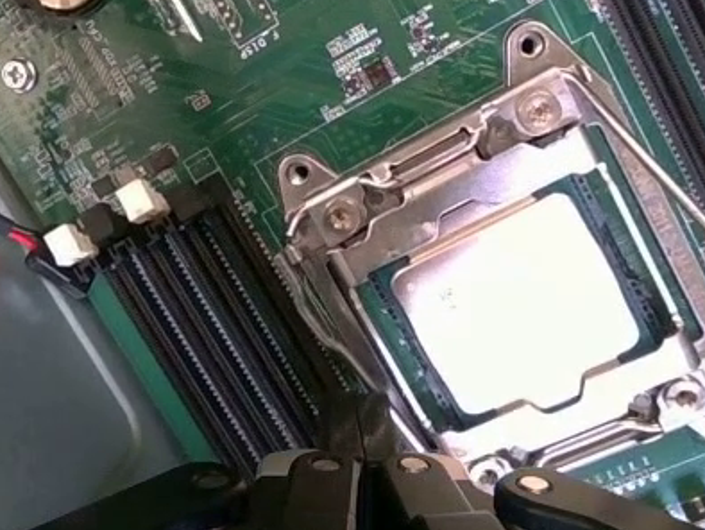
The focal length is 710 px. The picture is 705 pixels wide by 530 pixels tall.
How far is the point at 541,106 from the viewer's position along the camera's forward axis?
0.476ft

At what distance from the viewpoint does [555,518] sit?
0.099 metres

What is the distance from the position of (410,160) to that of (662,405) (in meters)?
0.078

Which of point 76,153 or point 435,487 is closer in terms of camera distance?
point 435,487

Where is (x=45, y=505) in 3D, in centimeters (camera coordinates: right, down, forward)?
(-6.1, 4.8, 13.6)

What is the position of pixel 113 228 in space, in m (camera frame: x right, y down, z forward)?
(-0.052, -0.008, 0.148)

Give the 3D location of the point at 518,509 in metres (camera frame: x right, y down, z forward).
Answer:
(0.023, 0.035, 0.103)

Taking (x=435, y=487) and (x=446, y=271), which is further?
(x=446, y=271)

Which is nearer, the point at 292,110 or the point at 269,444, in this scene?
the point at 292,110

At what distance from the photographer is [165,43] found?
15.5 cm

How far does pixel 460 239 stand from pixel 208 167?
6.0cm

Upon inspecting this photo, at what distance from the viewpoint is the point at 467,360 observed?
161mm

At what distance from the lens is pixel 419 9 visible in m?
0.148

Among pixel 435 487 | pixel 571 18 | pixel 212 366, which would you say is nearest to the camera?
pixel 435 487

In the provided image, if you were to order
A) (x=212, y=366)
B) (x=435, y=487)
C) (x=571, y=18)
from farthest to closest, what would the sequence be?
1. (x=212, y=366)
2. (x=571, y=18)
3. (x=435, y=487)

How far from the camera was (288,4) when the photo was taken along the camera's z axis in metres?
0.150

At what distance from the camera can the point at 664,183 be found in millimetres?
147

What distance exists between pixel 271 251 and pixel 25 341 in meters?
0.059

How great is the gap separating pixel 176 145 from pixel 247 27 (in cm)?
3.2

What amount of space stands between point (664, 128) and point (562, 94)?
0.074 feet

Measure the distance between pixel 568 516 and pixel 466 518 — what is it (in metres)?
0.014

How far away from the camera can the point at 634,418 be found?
6.52 inches

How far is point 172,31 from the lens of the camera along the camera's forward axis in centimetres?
15.4
